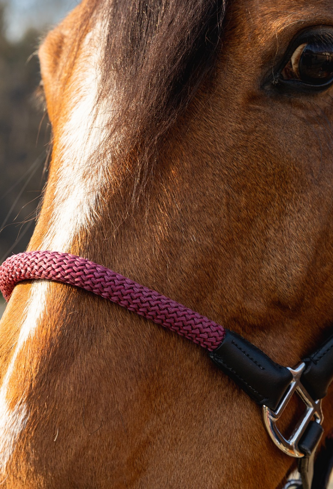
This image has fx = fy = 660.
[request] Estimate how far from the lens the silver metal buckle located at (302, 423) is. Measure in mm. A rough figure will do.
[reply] 448 millimetres
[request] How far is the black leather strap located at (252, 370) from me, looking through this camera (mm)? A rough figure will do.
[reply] 423 millimetres
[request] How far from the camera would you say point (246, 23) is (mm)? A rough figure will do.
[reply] 432 millimetres
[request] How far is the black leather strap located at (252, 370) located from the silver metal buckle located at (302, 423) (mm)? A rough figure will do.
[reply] 61 millimetres
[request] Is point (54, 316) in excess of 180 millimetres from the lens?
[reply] yes
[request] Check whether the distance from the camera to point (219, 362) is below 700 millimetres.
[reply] yes
